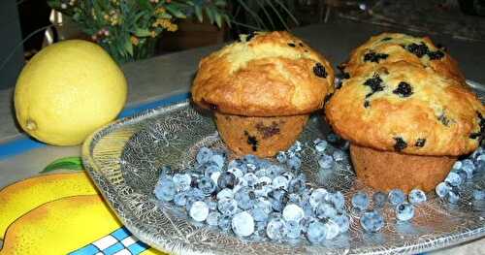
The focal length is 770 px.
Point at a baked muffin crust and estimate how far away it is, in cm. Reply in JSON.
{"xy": [264, 78], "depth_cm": 47.2}
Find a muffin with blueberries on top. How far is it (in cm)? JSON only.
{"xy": [404, 121], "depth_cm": 43.7}
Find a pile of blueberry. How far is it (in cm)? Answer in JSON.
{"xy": [257, 196], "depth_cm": 42.9}
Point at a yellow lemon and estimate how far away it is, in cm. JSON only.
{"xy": [69, 92], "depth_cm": 48.8}
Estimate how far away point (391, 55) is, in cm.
51.6
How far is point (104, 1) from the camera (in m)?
0.62
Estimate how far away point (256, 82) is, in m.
0.47
